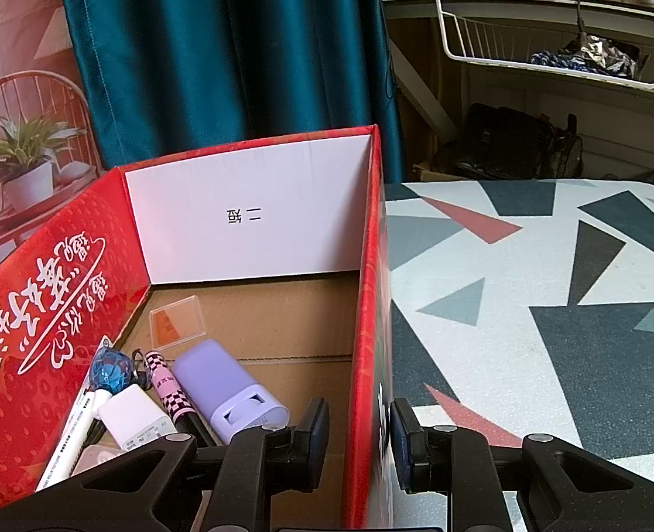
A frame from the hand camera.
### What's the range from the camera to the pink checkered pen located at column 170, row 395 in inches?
10.2 inches

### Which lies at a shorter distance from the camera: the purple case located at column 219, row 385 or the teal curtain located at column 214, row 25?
the purple case

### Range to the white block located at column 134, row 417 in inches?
9.3 inches

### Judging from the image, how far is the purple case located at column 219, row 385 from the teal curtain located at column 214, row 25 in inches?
17.8 inches

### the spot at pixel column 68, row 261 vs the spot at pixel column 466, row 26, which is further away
the spot at pixel column 466, row 26

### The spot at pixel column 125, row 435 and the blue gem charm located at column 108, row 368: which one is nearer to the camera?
the spot at pixel column 125, row 435

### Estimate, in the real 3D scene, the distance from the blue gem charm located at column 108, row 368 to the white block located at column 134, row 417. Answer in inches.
2.4 inches

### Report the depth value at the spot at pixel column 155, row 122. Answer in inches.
22.2 inches

